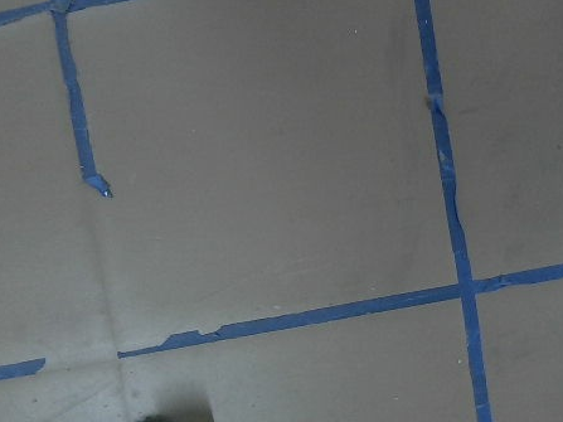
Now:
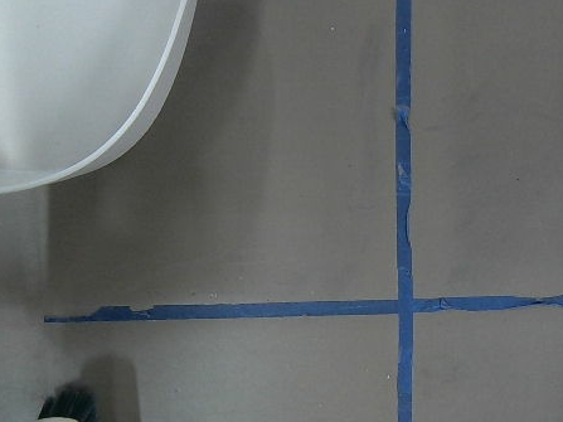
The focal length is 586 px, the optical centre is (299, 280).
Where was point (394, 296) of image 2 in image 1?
[454, 281]
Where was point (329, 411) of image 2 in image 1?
[406, 404]
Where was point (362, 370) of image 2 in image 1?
[432, 359]
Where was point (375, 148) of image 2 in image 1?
[414, 139]
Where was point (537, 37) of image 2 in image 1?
[555, 6]
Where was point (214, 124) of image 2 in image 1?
[254, 141]
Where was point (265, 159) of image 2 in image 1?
[307, 167]
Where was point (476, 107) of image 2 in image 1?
[506, 84]
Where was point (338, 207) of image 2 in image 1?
[385, 202]
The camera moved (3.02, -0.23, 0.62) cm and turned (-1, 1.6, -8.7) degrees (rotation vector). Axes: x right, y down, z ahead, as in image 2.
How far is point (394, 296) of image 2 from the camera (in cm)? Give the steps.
Same point in image 1: (454, 281)
Lens distortion: small
Corrected for the turn = (454, 281) rotated by (1, -1.6, 8.7) degrees = (435, 293)
Parallax in x = 435 - 394 = 41 px
Pixels from centre = 435 - 299 = 136 px
Depth = (focal length * move right - pixels from centre * move ahead) / parallax = (586 * 3.02 - 136 * 0.62) / 41 = (1769.72 - 84.32) / 41 = 1685.4 / 41 = 41.1 cm
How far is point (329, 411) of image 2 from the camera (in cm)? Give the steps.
Same point in image 1: (406, 404)
Lens distortion: small
Corrected for the turn = (406, 404) rotated by (1, -1.6, 8.7) degrees = (370, 406)
Parallax in x = 370 - 329 = 41 px
Pixels from centre = 370 - 299 = 71 px
Depth = (focal length * move right - pixels from centre * move ahead) / parallax = (586 * 3.02 - 71 * 0.62) / 41 = (1769.72 - 44.02) / 41 = 1725.7 / 41 = 42.1 cm
